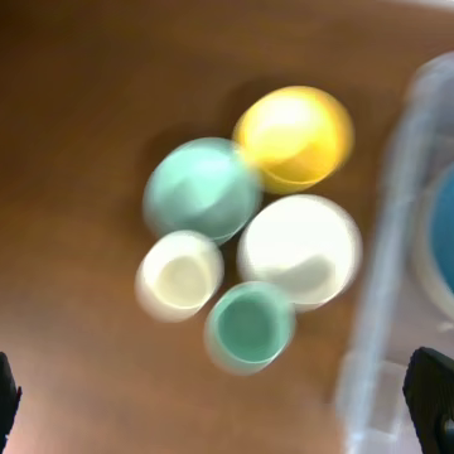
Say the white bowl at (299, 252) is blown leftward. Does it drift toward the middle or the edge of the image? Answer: The middle
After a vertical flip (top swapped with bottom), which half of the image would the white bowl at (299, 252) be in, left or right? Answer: Right
